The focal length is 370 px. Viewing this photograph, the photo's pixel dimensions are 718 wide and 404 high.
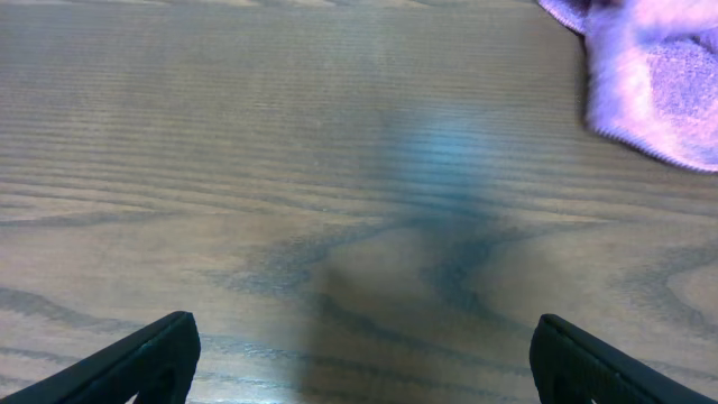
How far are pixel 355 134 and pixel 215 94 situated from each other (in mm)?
103

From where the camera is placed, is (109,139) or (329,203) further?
(109,139)

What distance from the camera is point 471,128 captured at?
0.24m

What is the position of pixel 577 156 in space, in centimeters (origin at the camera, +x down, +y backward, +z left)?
(-2.9, -22.6, -13.4)

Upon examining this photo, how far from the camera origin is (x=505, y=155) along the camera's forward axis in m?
0.23

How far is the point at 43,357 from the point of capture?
185 mm

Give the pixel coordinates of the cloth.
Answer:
(662,67)

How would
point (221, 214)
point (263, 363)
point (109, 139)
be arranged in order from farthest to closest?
1. point (109, 139)
2. point (221, 214)
3. point (263, 363)

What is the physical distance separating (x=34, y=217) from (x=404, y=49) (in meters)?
0.26

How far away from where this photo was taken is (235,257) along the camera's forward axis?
20.4 cm

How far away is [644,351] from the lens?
0.18 m

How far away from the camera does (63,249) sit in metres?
0.21

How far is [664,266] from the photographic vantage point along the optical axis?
0.646 ft

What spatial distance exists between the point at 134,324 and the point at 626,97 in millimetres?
325

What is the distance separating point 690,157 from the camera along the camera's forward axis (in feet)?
0.72

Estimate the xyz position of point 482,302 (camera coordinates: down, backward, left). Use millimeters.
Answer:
(52, -191, -64)

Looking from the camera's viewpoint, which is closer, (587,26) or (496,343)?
(496,343)

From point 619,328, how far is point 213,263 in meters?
0.22
